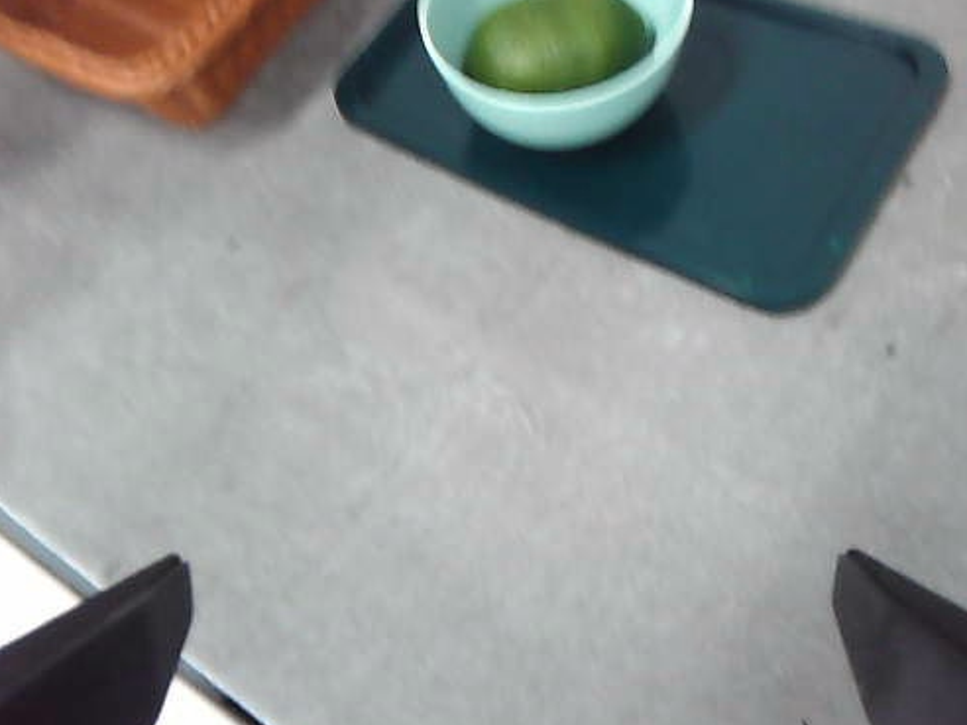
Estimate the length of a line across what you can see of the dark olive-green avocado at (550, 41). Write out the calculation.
Real size ≈ 8.1 cm
Edge pixels: (464, 63), (642, 19)
Size in pixels = √((642 - 464)² + (63 - 19)²) = 183 px
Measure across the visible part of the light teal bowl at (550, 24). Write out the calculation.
Real size ≈ 11.4 cm
Edge pixels: (419, 24), (688, 24)
Size in pixels = 688 - 419 = 269 px
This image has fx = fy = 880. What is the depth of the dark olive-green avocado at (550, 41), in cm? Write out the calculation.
Distance from the camera = focal length · real size / size in pixels = 880 · 8.1 / 183 = 39.0 cm
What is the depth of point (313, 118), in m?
0.459
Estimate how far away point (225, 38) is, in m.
0.413
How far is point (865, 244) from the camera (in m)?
0.384
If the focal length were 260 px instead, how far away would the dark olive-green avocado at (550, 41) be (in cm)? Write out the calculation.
Distance from the camera = focal length · real size / size in pixels = 260 · 8.1 / 183 = 11.5 cm
